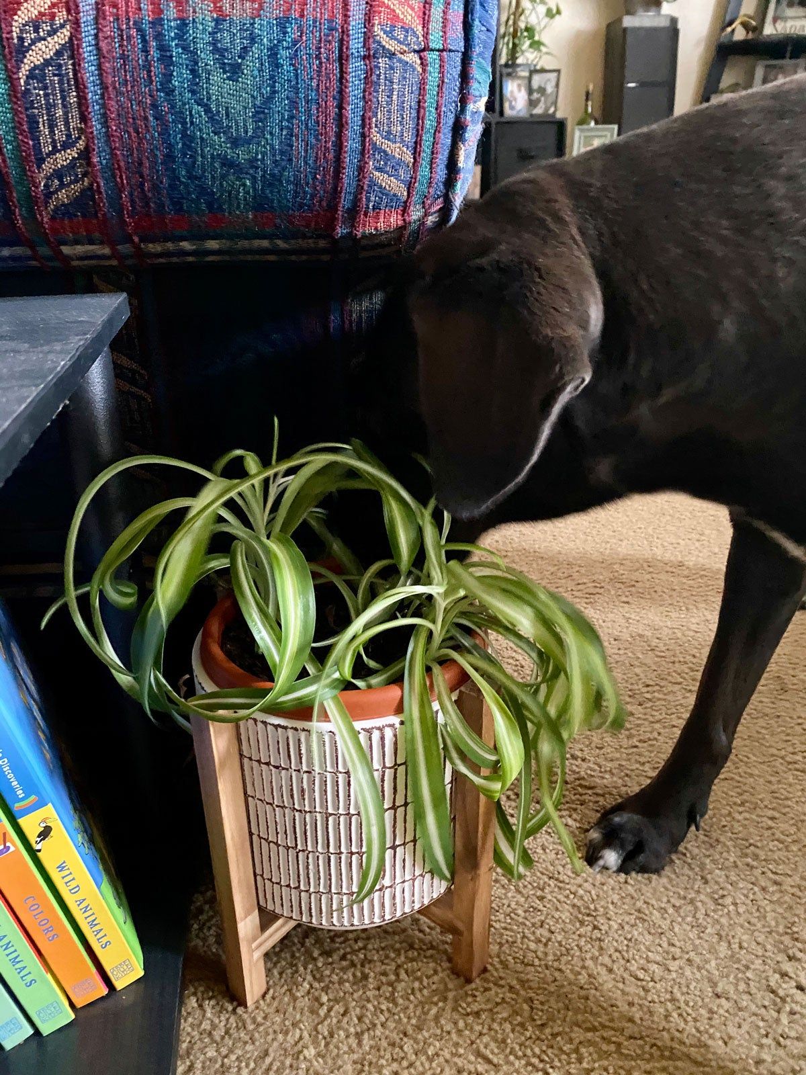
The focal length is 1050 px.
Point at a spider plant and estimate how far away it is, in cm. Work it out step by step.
Location: (375, 603)
Endpoints: (83, 496), (620, 723)
Size in the image = √((620 − 83)² + (723 − 496)²) = 583 px
Physical size ≈ 30.0 cm
Depth = focal length × physical size / size in the image = 1050 × 30.0 / 583 = 54.0 cm
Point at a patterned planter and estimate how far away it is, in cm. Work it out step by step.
Location: (322, 801)
Endpoints: (226, 598), (381, 924)
Size in the image = √((381 − 226)² + (924 − 598)²) = 361 px
Physical size ≈ 19.3 cm
Depth = focal length × physical size / size in the image = 1050 × 19.3 / 361 = 56.1 cm
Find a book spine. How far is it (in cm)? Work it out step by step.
Location: (80, 895)
Endpoints: (33, 811), (130, 981)
Size in the image = √((130 − 33)² + (981 − 811)²) = 196 px
Physical size ≈ 10.1 cm
Depth = focal length × physical size / size in the image = 1050 × 10.1 / 196 = 54.1 cm
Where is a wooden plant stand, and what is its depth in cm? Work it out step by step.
Location: (272, 928)
Endpoints: (212, 852), (491, 870)
Size in the image = √((491 − 212)² + (870 − 852)²) = 280 px
Physical size ≈ 15.4 cm
Depth = focal length × physical size / size in the image = 1050 × 15.4 / 280 = 57.8 cm
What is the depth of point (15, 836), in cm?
50.5
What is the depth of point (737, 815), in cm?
75.3
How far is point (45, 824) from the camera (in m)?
0.512
